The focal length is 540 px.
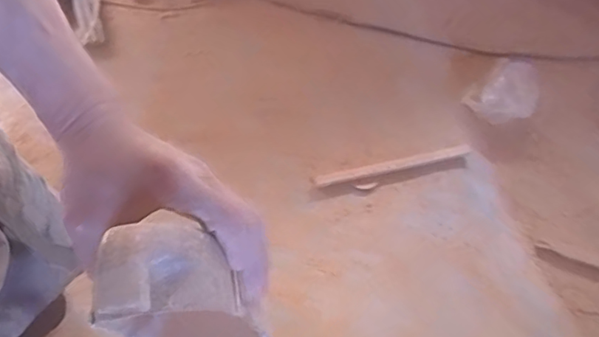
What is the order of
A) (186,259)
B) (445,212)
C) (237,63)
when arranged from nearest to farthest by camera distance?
(186,259) < (445,212) < (237,63)

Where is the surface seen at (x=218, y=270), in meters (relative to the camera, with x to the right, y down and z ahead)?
(-0.046, 0.058, 0.300)

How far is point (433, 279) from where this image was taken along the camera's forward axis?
137.8cm

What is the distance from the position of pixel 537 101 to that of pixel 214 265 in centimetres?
173.0

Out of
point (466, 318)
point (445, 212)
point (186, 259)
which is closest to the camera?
point (186, 259)

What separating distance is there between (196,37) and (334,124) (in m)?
0.531

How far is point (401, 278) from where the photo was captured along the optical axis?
136.7 centimetres

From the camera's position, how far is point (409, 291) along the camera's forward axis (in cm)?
135.2

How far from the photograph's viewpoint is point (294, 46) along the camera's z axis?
5.783 ft

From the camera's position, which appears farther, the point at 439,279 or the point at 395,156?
the point at 395,156

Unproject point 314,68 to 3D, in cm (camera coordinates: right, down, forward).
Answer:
(4.2, -30.3, 172.1)

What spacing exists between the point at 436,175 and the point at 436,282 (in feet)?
1.115

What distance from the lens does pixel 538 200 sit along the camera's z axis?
65.21 inches

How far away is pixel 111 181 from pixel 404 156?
132.3 centimetres

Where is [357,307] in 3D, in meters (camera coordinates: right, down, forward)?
(0.143, 0.346, 1.316)

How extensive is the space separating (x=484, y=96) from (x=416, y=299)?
2.486 feet

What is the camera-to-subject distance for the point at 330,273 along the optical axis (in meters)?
1.350

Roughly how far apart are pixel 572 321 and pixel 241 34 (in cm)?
128.2

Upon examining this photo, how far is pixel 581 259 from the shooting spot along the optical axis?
1.590 meters

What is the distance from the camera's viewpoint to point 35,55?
33.3 centimetres

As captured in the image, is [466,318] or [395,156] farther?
[395,156]

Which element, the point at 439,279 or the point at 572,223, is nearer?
the point at 439,279

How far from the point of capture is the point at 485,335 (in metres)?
1.322
